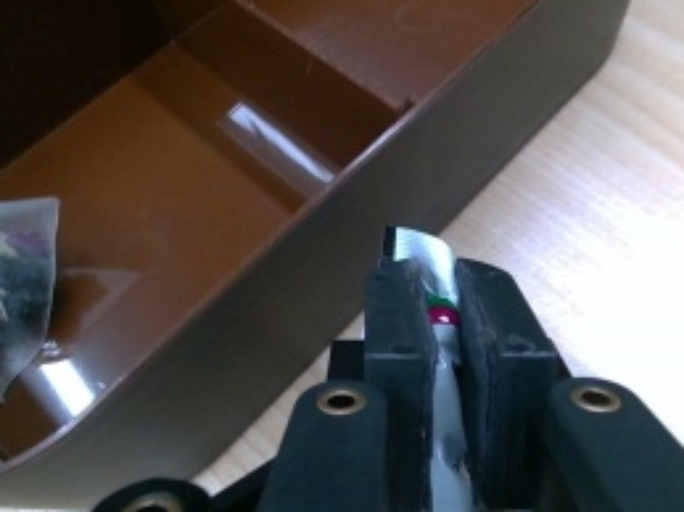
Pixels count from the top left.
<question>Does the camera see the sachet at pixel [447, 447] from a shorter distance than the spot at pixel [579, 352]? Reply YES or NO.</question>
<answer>YES</answer>
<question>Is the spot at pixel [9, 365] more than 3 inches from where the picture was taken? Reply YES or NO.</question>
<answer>YES</answer>
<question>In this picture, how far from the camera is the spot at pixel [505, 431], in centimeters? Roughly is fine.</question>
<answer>The depth is 7 centimeters.</answer>
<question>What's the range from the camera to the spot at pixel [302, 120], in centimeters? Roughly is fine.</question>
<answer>About 18 centimeters from the camera.</answer>
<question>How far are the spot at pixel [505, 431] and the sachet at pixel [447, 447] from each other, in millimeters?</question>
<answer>It comes to 12 millimeters.</answer>
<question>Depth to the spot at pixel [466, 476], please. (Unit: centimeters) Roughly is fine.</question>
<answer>Approximately 8 centimeters.</answer>
